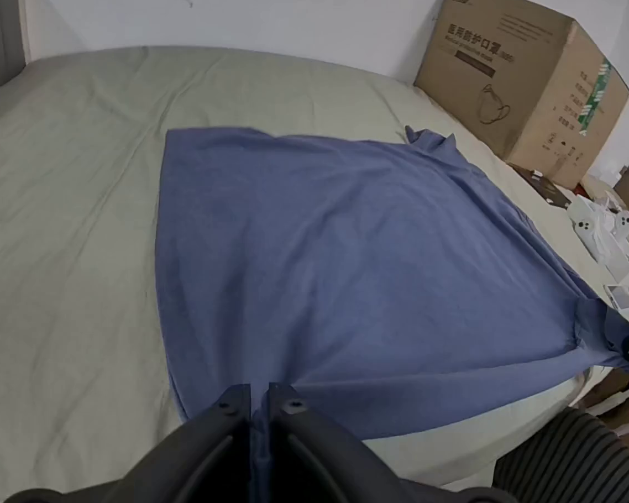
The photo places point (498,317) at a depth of 34.2 cm.
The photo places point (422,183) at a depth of 49.9 cm.
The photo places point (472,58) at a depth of 88.0 cm.
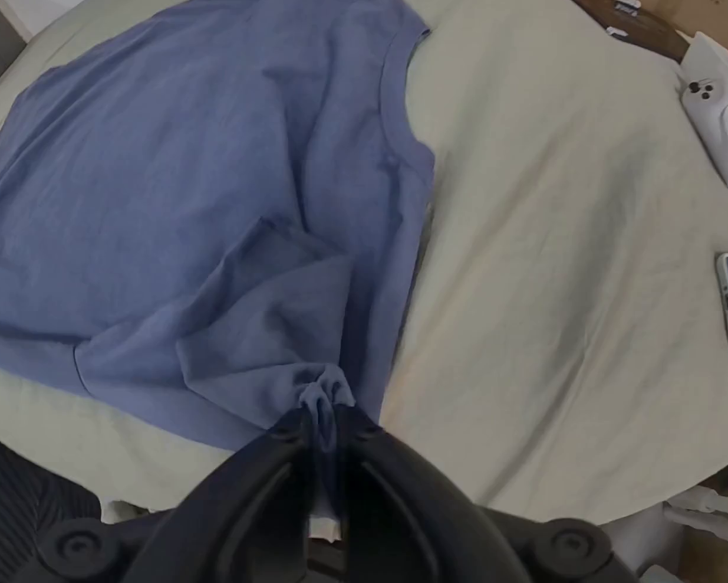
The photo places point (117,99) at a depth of 25.2 cm.
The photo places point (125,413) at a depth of 15.8 cm.
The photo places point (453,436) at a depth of 14.7 cm.
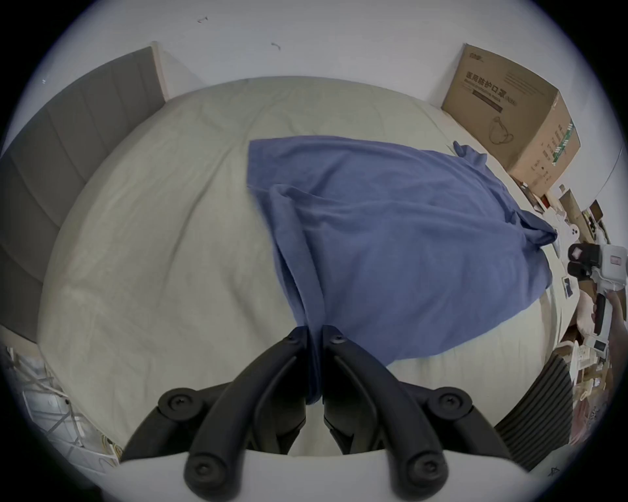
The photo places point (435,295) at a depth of 17.4 cm.
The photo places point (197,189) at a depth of 21.2 cm.
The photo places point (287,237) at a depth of 17.3 cm.
